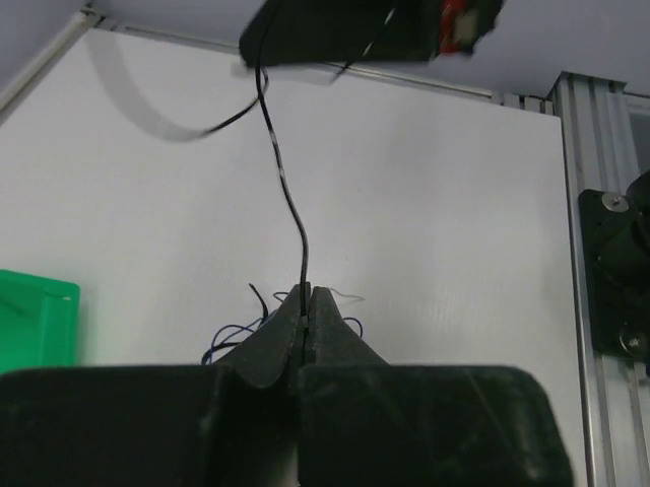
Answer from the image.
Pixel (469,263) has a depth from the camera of 42.5 centimeters.
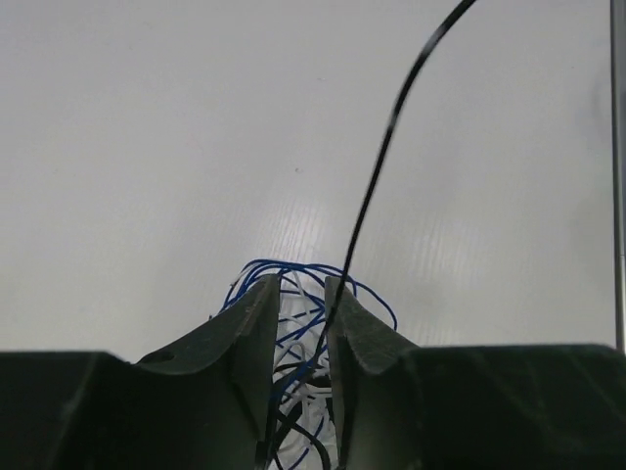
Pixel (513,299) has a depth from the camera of 26.1 centimeters.
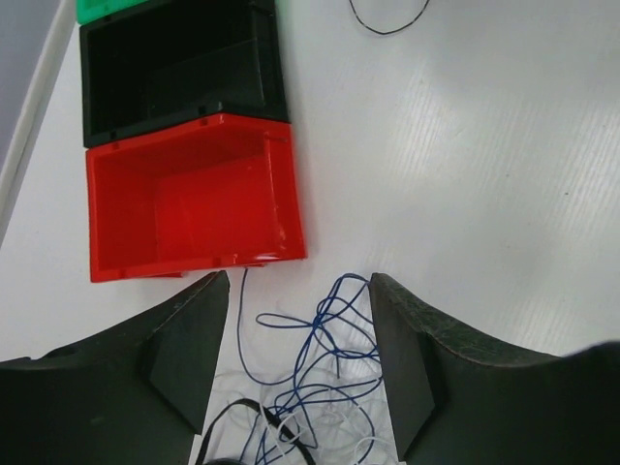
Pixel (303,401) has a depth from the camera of 33.7 centimeters.
